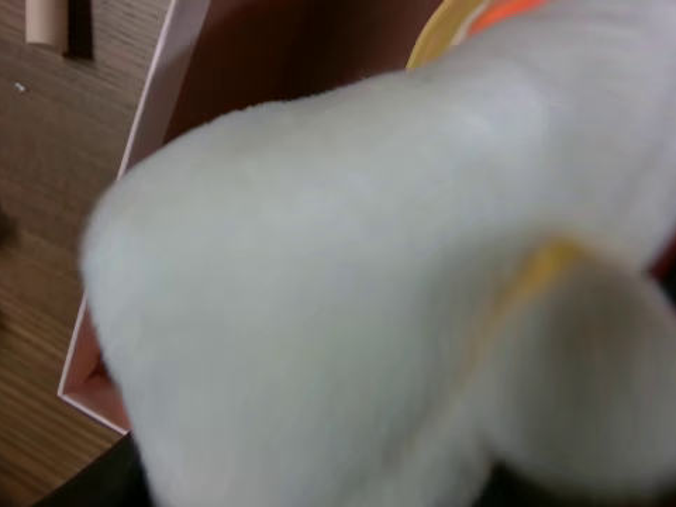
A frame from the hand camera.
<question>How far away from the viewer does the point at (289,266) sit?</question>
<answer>71 millimeters</answer>
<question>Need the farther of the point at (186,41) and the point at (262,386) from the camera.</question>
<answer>the point at (186,41)</answer>
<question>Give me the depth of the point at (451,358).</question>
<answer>73 millimeters</answer>
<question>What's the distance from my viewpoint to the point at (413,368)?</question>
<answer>71 millimeters</answer>
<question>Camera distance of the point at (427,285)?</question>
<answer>75 millimeters</answer>
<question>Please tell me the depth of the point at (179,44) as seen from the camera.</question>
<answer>101 millimeters</answer>
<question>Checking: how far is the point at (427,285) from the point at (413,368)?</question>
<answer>14 millimeters</answer>
